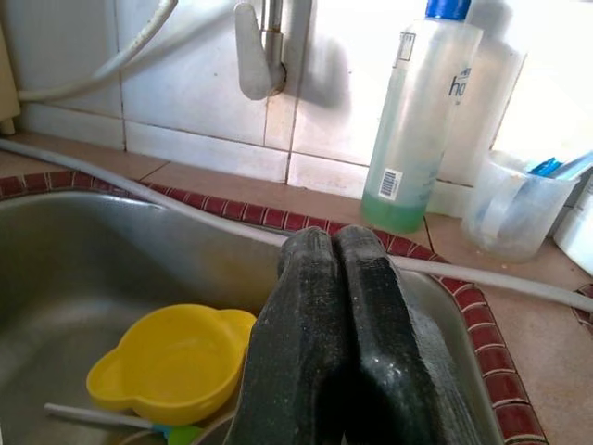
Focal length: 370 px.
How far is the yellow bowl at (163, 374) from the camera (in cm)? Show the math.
Real size: about 10.5 cm
Edges: (152, 421), (182, 304)
Size in the image = sqrt((182 - 152)^2 + (421 - 304)^2) = 121 px
Distance from the camera = focal length * real size / size in the image = 370 * 10.5 / 121 = 32.1 cm
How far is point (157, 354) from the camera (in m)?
0.326
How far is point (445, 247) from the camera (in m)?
0.339
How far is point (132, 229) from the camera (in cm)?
36.6
